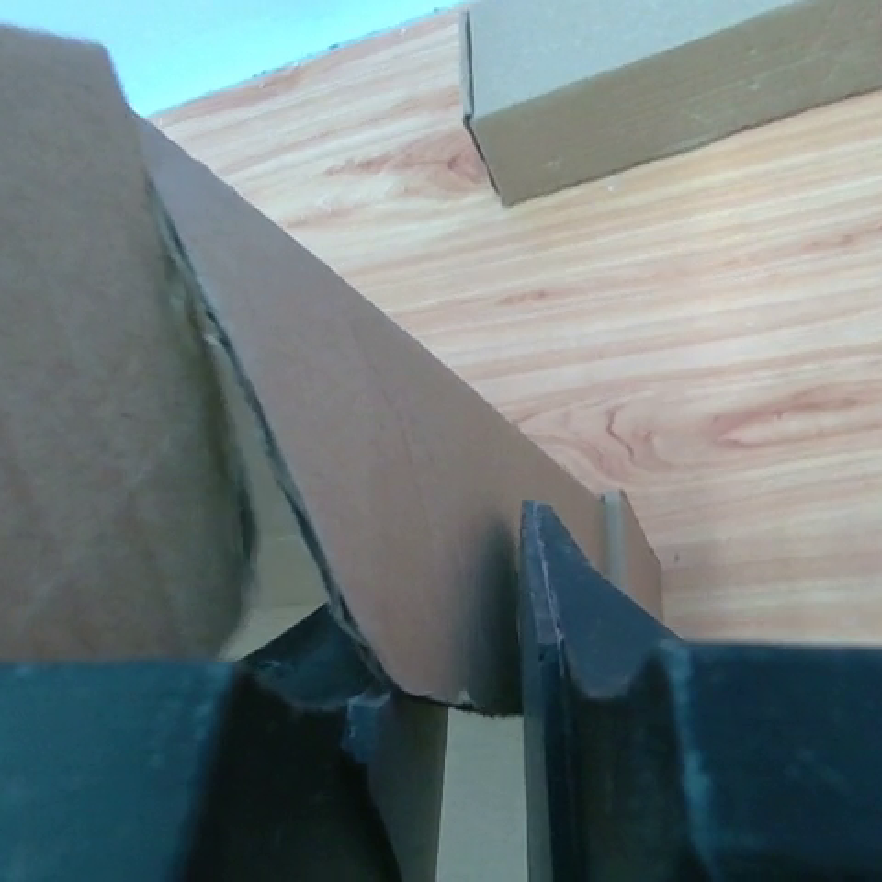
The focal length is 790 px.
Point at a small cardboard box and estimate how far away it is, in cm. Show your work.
Pixel: (609, 83)
Endpoints: (463, 101), (829, 101)
Apparent size = 829 - 463 = 366 px
Real size ≈ 16.3 cm
Depth = focal length * real size / apparent size = 790 * 16.3 / 366 = 35.2 cm
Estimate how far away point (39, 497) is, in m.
0.080
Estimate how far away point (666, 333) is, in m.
0.322
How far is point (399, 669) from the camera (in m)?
0.086
